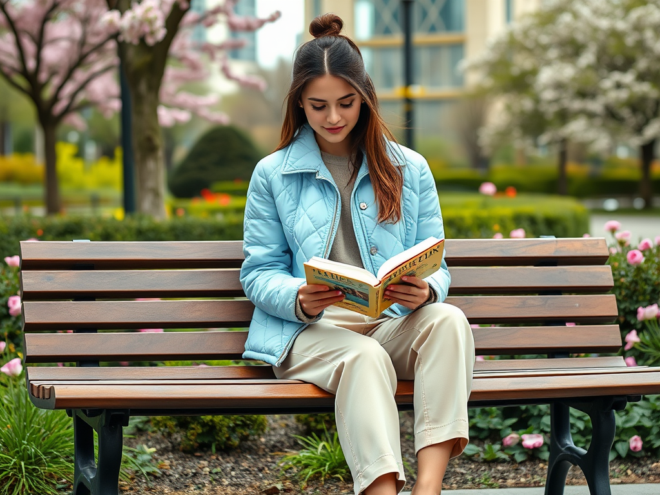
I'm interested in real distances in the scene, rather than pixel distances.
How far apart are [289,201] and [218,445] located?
4.20ft

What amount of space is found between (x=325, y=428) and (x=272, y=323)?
0.89m

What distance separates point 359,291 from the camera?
2.31 m

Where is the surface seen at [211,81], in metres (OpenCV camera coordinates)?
(-7.82, -10.98, 53.72)

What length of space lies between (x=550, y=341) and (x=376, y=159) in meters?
0.97

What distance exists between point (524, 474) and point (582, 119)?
2088 centimetres

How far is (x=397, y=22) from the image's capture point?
4516 cm

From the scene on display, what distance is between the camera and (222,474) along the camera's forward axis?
325 centimetres

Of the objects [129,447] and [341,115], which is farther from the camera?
[129,447]

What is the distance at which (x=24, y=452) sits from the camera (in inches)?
116

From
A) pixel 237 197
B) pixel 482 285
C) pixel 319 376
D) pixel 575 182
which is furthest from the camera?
pixel 575 182

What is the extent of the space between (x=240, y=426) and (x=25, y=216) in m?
3.79

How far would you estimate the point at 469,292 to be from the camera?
309 cm

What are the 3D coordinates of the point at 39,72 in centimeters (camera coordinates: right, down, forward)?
(-477, -287, 1334)

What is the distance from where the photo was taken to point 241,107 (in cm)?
4697

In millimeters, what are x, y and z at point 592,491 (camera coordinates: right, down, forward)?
(852, 793, 2641)

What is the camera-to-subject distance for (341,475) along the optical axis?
10.5 feet

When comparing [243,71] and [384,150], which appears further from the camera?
[243,71]

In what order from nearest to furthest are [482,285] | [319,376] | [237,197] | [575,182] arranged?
[319,376] < [482,285] < [237,197] < [575,182]

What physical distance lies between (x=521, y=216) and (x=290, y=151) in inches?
247

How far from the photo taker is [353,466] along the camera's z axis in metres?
2.25

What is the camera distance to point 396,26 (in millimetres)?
45094
